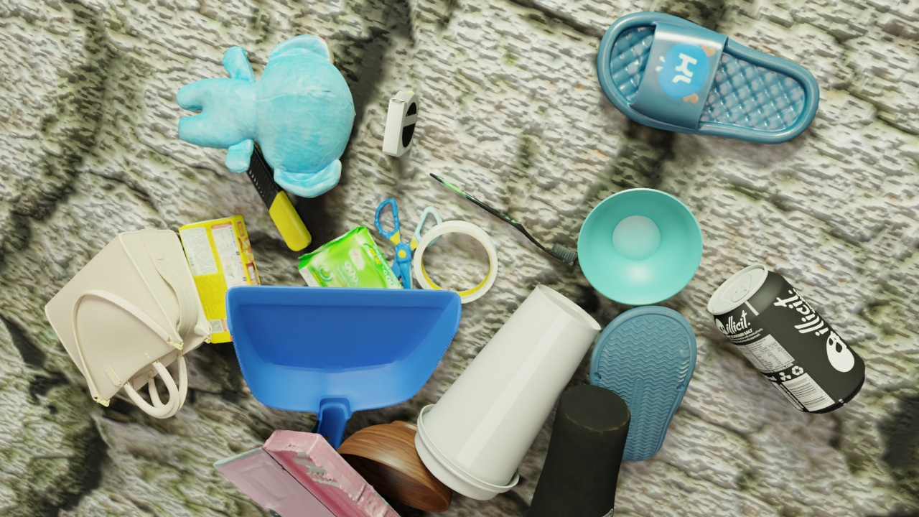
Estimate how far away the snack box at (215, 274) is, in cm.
80.7
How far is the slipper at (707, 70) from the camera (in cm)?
62.8
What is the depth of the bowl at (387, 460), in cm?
78.8
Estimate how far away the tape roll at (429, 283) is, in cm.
73.8
